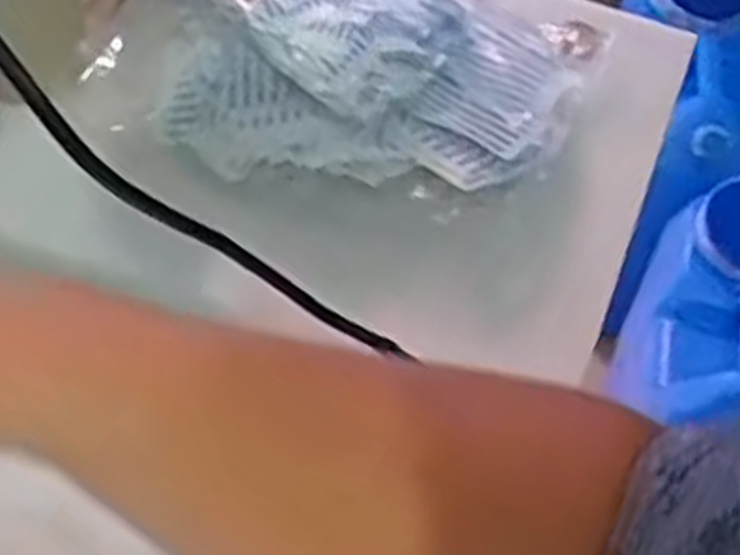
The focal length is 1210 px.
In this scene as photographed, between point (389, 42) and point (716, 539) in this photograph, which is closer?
point (716, 539)

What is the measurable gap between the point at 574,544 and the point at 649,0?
1202 millimetres

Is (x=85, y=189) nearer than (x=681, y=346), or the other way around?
(x=85, y=189)

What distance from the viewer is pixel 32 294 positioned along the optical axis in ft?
1.007

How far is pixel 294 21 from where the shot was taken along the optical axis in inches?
24.41

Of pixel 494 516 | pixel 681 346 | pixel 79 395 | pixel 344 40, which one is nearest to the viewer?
pixel 79 395

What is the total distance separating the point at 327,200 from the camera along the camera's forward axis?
62.2 cm

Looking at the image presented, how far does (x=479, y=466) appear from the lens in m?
0.349

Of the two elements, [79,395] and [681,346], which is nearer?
[79,395]

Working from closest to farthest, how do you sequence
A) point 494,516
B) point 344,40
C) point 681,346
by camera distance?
1. point 494,516
2. point 344,40
3. point 681,346

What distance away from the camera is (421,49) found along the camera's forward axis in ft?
2.087

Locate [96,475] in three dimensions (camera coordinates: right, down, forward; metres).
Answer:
(-0.075, 0.054, 0.334)

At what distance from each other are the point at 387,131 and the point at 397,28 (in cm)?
5.5

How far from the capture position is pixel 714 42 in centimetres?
139.5

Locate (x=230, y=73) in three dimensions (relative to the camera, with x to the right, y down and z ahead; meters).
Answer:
(-0.075, -0.110, 0.642)

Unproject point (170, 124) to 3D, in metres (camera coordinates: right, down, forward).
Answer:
(-0.108, -0.083, 0.648)

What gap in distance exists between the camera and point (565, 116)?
0.662 metres

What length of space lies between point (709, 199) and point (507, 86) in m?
0.642

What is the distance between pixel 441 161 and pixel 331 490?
1.018 feet

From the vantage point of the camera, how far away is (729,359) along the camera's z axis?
1.175 m

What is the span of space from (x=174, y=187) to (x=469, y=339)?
0.582ft

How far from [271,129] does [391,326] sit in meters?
0.120

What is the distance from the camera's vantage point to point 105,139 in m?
0.658
